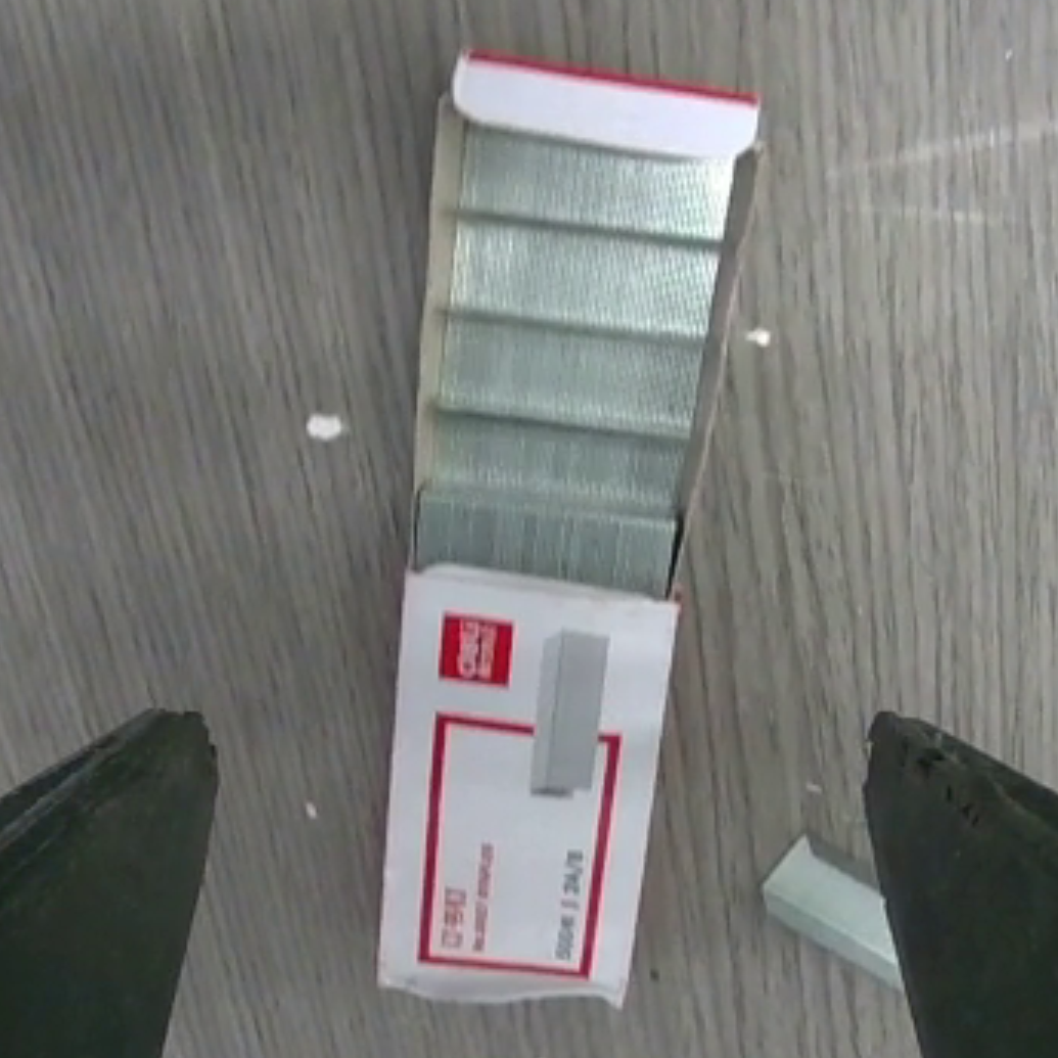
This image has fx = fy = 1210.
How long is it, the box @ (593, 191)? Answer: 134mm
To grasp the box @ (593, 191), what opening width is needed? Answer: 37mm
